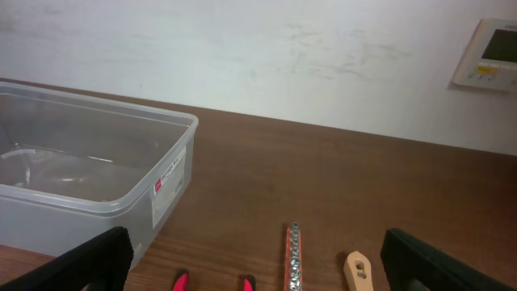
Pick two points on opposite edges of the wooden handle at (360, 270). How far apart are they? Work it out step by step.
Physical size ~ 2.6 cm
Opposite edges: (344, 272), (370, 270)
Size in pixels = sqrt((370 - 344)**2 + (272 - 270)**2) = 26 px
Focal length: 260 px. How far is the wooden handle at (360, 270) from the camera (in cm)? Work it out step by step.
Depth = focal length * physical size / size in pixels = 260 * 2.6 / 26 = 26.0 cm
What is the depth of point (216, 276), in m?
0.264
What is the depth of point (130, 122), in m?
0.361
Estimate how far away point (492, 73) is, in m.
0.521
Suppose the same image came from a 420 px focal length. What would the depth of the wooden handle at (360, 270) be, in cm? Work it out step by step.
Depth = focal length * physical size / size in pixels = 420 * 2.6 / 26 = 42.0 cm
